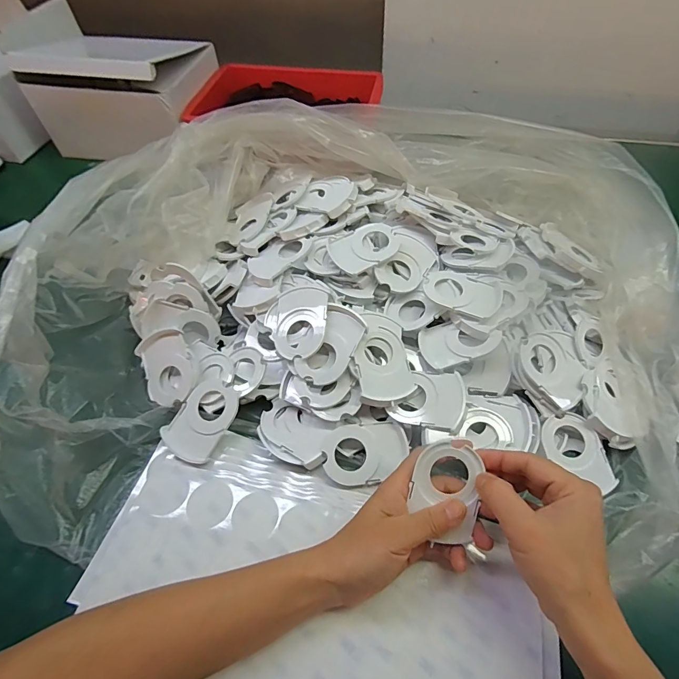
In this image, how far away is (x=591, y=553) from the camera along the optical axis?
246 millimetres

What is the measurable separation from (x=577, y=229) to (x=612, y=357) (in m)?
0.175

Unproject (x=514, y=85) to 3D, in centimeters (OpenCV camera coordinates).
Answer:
(44.2, -63.8, 101.2)

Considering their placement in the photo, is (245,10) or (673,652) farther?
(245,10)

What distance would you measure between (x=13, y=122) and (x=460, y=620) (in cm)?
94.7

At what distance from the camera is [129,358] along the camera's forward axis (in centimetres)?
46.2

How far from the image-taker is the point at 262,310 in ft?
1.437

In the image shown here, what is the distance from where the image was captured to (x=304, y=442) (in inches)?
15.23

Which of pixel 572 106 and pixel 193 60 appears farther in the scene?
pixel 572 106

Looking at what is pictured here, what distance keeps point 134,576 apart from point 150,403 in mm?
162

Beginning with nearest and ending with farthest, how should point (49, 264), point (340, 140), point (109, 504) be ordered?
point (109, 504)
point (49, 264)
point (340, 140)

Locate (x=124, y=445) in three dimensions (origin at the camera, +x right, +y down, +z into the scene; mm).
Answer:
(-203, 101, 394)

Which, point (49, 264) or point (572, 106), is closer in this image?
point (49, 264)

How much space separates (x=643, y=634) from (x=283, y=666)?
0.275m

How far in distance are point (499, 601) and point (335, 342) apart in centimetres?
25.5

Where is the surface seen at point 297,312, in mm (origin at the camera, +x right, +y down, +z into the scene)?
(-42, -26, 415)

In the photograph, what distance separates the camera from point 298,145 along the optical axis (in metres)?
0.518

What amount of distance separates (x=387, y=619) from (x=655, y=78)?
1.220 m

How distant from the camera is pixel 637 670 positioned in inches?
8.57

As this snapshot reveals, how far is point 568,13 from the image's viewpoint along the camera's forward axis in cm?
89.2

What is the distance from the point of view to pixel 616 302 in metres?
0.407

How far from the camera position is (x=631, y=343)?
40.7 cm

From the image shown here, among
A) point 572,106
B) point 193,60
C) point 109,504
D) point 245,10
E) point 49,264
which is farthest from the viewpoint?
point 245,10
